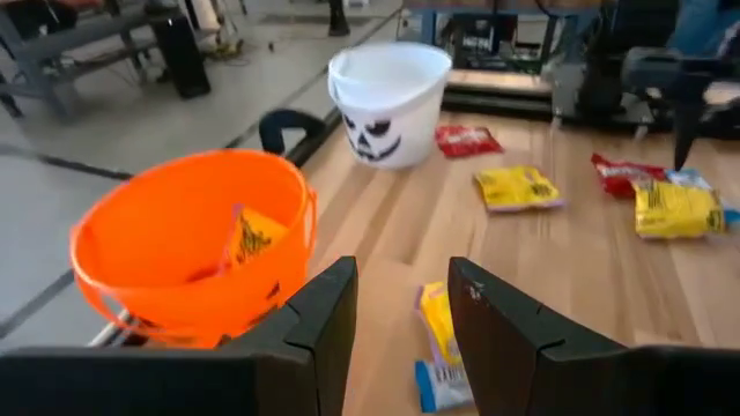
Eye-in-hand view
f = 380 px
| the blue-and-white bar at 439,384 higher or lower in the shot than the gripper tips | Lower |
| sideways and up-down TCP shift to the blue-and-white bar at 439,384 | Right by 1.3in and down by 5.4in |
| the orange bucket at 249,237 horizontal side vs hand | Left |
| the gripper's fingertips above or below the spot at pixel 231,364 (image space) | Above |
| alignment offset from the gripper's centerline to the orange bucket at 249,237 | Left by 4.5in and down by 2.8in |
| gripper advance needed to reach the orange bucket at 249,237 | 7.4in |
